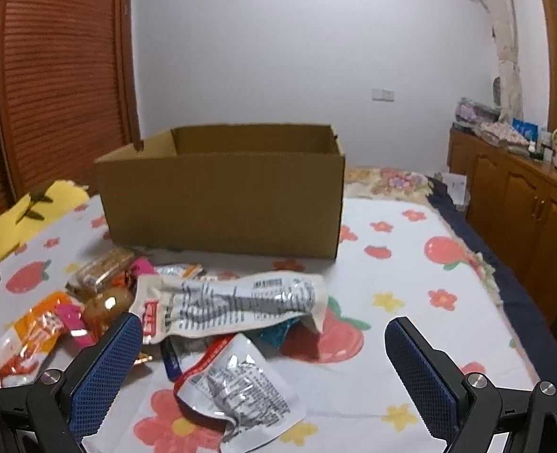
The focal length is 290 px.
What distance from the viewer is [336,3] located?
5.277 feet

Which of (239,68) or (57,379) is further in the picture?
(239,68)

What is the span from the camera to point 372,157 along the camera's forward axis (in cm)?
213.9

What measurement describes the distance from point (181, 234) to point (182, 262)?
3.5 cm

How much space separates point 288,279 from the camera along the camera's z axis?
248 mm

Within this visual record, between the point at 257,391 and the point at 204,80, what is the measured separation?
223.6cm

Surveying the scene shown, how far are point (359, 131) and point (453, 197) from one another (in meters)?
0.85

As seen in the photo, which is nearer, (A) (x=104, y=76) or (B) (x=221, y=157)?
(B) (x=221, y=157)

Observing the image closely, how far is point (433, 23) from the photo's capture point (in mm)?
1563

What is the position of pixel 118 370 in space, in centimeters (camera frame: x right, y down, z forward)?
(-5.3, 4.8, 7.9)

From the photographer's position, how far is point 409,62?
174.9cm

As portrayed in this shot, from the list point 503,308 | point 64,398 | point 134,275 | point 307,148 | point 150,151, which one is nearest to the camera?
point 64,398

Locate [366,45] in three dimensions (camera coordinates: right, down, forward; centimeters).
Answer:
(64.5, -129.6, 173.8)

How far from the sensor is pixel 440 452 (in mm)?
125

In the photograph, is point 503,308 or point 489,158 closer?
point 503,308

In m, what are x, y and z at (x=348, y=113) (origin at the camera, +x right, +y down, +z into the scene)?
(0.525, -0.833, 2.000)

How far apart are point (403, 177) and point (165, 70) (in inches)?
74.16

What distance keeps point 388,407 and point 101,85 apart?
1.37 m

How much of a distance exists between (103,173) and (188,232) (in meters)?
0.13

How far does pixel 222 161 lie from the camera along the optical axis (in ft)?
0.95

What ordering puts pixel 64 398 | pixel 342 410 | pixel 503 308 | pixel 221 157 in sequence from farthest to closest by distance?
pixel 503 308 > pixel 221 157 > pixel 342 410 > pixel 64 398

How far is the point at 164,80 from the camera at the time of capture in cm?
197.6

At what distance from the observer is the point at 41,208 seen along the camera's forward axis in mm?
615
